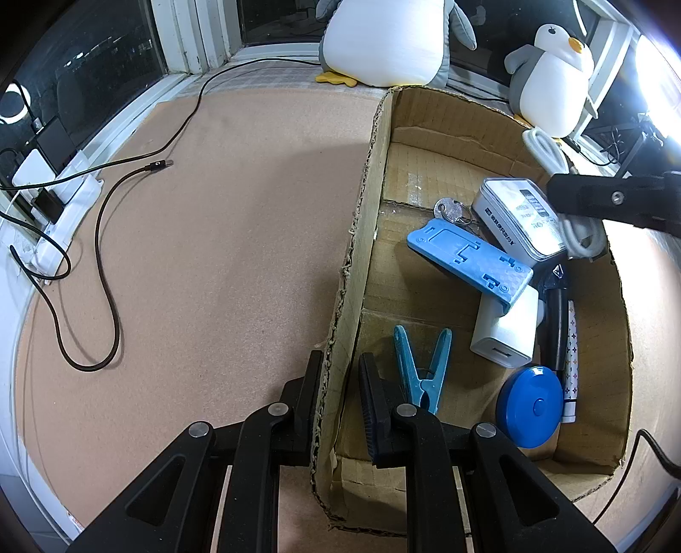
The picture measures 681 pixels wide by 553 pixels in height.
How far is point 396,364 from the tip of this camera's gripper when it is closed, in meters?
0.029

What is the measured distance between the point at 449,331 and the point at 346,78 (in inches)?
13.30

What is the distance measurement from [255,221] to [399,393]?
0.472 ft

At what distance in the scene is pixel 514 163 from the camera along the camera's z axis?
0.186 meters

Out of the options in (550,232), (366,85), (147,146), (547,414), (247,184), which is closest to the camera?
(547,414)

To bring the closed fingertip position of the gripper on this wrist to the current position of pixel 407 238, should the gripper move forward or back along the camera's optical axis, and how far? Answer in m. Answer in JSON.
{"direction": "forward", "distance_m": 0.026}

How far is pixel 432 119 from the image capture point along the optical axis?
0.588 ft

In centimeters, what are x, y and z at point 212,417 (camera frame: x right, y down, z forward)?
(-7.2, 7.1, 12.1)

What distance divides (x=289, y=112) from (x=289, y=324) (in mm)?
232

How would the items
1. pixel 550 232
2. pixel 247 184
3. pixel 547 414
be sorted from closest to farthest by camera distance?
pixel 547 414 < pixel 550 232 < pixel 247 184

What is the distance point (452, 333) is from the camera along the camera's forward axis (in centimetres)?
14.0

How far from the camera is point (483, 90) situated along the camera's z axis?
307 mm

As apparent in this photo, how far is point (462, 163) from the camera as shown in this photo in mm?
200

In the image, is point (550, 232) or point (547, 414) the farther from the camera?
point (550, 232)

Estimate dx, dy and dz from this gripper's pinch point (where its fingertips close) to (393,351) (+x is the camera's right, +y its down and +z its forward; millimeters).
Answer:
(28, -2, 4)

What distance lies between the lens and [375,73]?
24.5 cm

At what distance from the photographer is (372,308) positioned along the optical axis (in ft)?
0.475

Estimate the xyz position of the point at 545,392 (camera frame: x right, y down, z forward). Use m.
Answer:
(0.119, 0.060, 0.110)

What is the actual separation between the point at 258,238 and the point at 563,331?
0.210 m

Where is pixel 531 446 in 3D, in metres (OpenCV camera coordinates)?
(0.108, 0.089, 0.099)

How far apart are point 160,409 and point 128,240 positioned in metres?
0.141

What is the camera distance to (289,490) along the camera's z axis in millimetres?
107

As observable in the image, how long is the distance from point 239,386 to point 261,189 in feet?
0.463

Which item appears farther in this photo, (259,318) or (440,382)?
(259,318)

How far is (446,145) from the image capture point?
0.195 meters

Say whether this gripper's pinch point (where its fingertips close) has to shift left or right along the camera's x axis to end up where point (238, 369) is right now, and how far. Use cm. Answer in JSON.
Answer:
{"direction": "left", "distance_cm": 5.8}

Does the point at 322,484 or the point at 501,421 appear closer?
the point at 322,484
